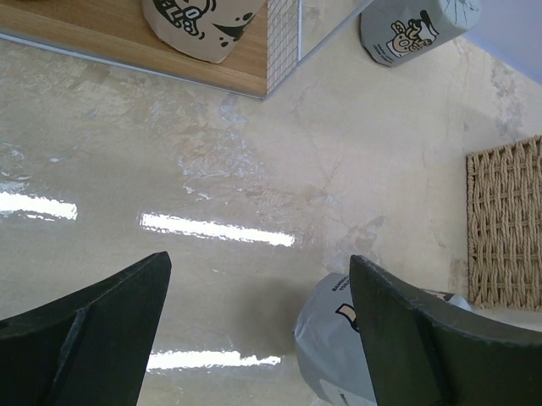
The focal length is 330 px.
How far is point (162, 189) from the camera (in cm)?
31.3
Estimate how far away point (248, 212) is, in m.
0.35
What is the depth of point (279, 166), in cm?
37.7
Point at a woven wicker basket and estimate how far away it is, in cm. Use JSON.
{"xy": [505, 173], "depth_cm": 48.8}
